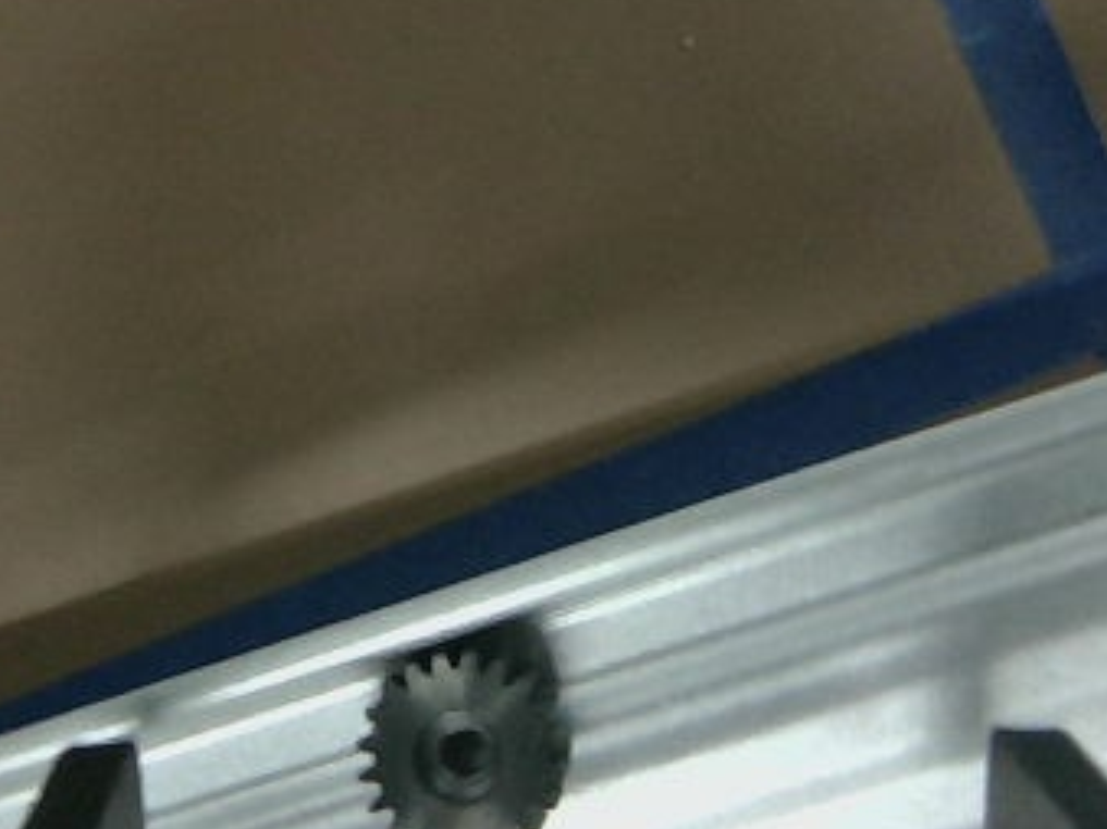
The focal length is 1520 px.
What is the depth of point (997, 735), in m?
0.15
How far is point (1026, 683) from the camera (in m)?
0.16
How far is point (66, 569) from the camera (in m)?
0.17
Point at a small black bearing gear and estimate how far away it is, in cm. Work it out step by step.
Pixel: (471, 729)
Edges: (363, 777), (567, 730)
Apparent span = √((567 - 363)² + (777 - 730)²) = 209 px
Physical span ≈ 2.2 cm
Distance = focal length · physical span / apparent span = 1520 · 2.2 / 209 = 16.0 cm
